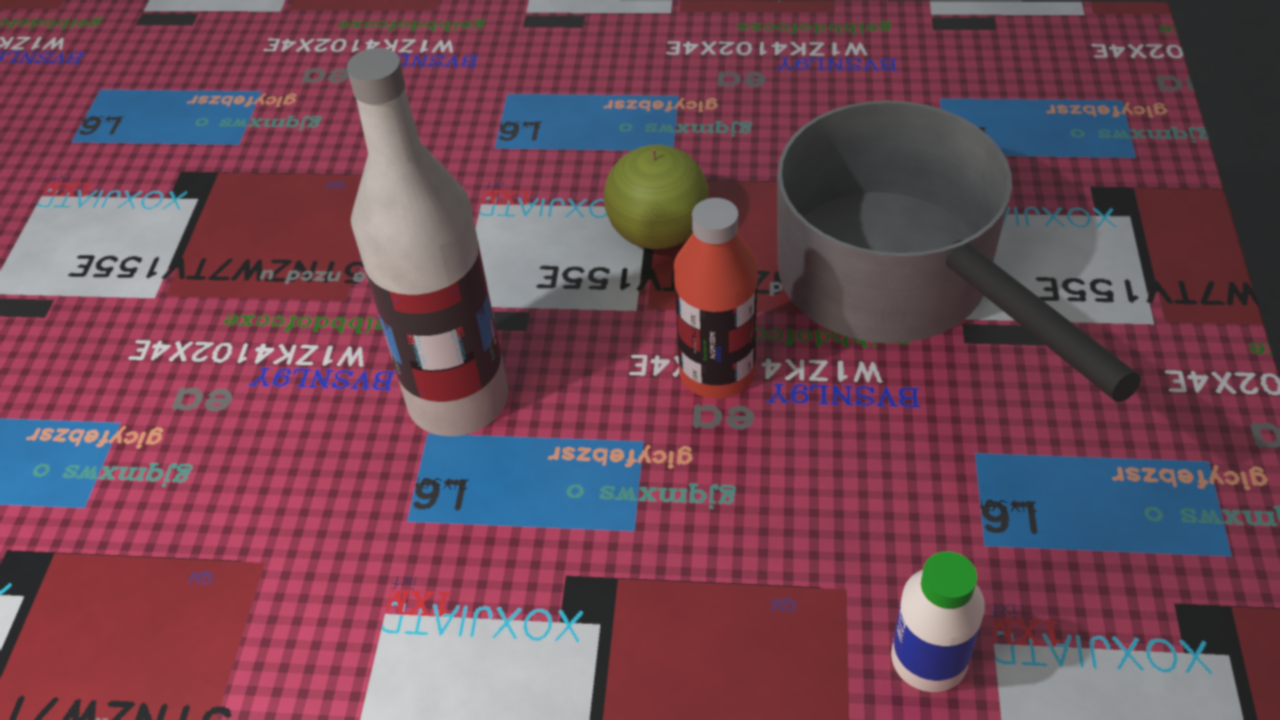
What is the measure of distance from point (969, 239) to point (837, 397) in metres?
0.146

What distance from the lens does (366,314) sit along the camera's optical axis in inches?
40.65

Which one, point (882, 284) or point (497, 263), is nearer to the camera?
point (882, 284)

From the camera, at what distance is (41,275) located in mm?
1080

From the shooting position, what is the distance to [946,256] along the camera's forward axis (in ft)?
3.011

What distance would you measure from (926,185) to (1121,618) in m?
0.393

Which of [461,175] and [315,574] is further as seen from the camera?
[461,175]

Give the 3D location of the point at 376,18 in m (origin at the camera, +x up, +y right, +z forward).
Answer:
(0.336, -0.259, 1.290)

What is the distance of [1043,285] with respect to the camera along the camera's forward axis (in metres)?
1.014

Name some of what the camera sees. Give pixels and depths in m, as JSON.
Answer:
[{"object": "pot", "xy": [910, 206], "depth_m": 1.073}]

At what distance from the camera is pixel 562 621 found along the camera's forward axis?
2.780ft

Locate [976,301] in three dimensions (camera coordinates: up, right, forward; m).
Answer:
(0.044, 0.255, 0.994)

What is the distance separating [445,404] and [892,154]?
1.360 feet

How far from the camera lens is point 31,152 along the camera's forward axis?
1184 millimetres

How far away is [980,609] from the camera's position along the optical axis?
0.756 meters

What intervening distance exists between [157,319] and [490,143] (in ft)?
1.049

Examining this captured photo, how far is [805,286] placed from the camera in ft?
3.228

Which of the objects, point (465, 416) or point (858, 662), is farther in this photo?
point (465, 416)
